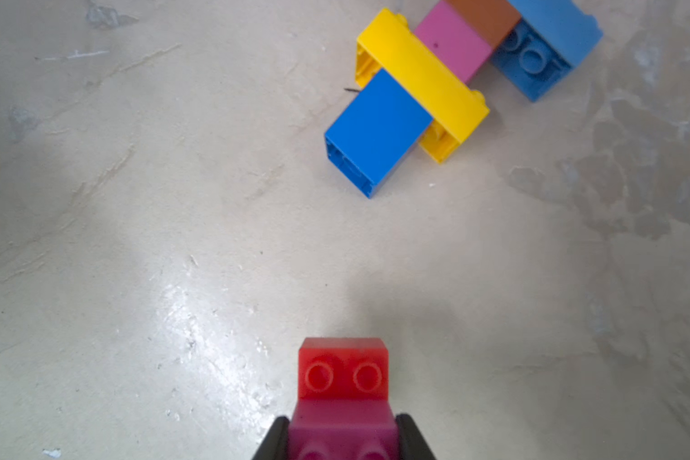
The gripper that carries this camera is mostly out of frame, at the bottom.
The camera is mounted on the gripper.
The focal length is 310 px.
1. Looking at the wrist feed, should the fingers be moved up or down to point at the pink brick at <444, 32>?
up
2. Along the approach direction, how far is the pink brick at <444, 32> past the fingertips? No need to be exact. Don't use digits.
one hundred one millimetres
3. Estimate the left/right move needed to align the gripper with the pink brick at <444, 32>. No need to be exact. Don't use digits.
forty-three millimetres right
